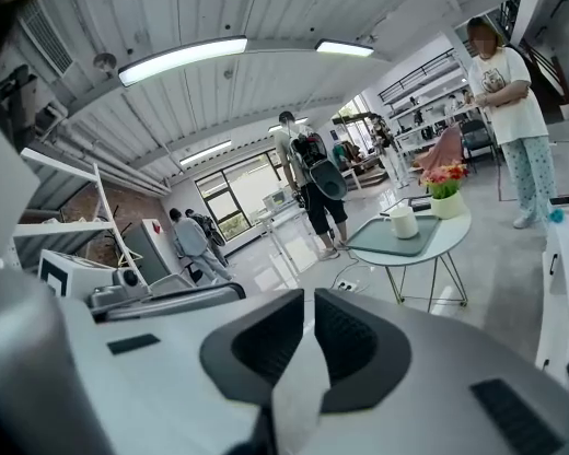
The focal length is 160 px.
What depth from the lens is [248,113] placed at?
305.5 cm

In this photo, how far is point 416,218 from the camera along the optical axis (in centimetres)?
53.9

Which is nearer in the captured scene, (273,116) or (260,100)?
(260,100)

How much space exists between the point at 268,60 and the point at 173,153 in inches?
101.08

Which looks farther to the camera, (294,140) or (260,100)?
(260,100)

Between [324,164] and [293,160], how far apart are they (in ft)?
1.074

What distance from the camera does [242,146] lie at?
4573 millimetres

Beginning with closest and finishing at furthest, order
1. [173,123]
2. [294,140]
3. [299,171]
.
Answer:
[294,140]
[299,171]
[173,123]

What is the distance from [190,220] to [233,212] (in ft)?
7.953

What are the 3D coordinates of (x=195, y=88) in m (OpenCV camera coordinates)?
(-1.320, -1.879, 1.720)

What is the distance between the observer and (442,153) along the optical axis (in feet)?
4.743

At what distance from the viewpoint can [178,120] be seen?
225.0cm

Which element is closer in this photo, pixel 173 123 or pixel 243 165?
pixel 173 123

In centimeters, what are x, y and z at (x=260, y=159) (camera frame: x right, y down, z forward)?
(-74.8, -205.6, 474.4)

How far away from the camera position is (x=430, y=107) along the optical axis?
1873 mm

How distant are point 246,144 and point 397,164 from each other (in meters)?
4.150

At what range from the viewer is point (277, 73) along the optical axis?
2.093 m

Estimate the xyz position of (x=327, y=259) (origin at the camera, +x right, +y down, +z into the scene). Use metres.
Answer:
(0.536, 0.414, 2.024)

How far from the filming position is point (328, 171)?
158.9 cm

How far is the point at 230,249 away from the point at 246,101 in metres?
3.907

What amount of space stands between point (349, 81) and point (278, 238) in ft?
13.705

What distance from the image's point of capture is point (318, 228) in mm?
1891

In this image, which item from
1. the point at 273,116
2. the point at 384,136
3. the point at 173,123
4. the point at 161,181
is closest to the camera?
the point at 173,123
